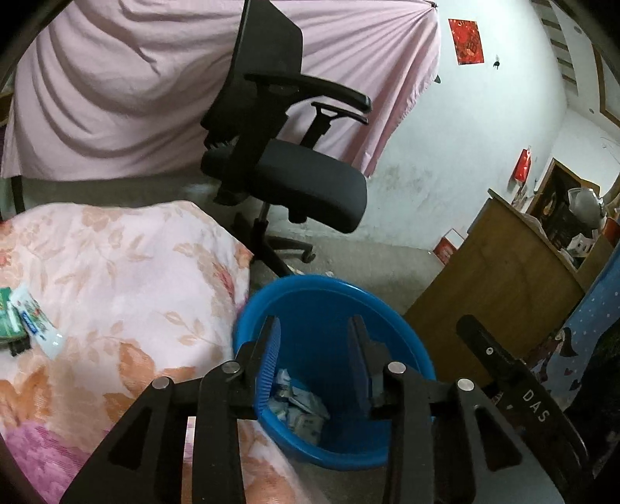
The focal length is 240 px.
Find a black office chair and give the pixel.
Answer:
[278,155]

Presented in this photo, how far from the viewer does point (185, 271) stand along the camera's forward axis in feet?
0.595

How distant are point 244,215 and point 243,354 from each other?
1075mm

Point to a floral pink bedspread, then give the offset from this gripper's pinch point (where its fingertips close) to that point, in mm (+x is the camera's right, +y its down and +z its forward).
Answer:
(117, 279), offset (-160, -20, 18)

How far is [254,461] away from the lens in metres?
0.104

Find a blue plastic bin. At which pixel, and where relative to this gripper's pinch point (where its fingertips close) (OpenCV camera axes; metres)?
(334,294), offset (0.036, 0.016, 0.228)

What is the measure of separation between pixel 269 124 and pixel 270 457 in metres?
0.450

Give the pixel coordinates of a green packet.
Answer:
(7,316)

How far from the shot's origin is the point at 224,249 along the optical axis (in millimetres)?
276

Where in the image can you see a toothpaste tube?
(37, 325)

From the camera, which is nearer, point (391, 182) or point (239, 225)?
point (239, 225)

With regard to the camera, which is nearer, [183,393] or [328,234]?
[183,393]

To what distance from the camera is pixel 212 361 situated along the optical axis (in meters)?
0.143

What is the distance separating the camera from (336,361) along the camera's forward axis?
16.61 inches

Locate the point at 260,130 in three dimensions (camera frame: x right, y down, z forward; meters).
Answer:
(-0.089, -0.234, 0.373)

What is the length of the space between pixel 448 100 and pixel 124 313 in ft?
5.331

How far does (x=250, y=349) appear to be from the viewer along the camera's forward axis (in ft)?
0.289

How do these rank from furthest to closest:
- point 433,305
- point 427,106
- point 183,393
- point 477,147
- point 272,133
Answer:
point 477,147 → point 427,106 → point 433,305 → point 272,133 → point 183,393

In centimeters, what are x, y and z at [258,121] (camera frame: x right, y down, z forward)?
(-9.2, -24.8, 36.1)

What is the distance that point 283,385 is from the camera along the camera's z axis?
0.414 metres

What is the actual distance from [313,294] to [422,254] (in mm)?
1781

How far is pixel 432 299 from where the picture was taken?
2.238ft
